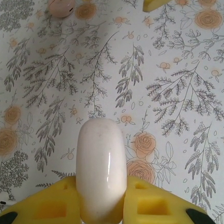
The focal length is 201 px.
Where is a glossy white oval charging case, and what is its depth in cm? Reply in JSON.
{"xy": [102, 173], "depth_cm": 7.3}
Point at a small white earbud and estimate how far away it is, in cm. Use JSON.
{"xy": [3, 199], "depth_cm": 25.5}
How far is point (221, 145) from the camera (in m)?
0.241
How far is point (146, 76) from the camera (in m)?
0.290
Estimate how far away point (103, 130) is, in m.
0.083
